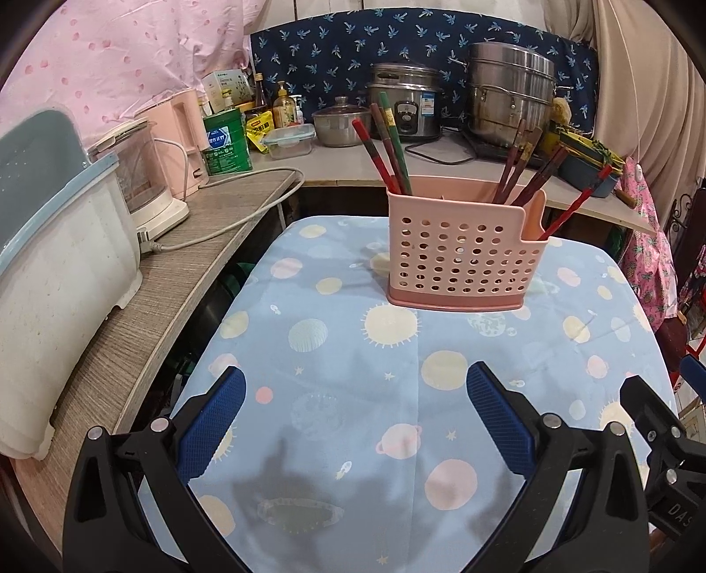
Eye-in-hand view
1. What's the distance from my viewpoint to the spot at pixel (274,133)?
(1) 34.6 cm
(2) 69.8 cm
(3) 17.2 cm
2
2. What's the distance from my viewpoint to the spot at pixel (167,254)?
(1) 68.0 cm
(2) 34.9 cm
2
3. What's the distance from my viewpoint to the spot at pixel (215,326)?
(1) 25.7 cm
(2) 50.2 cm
2
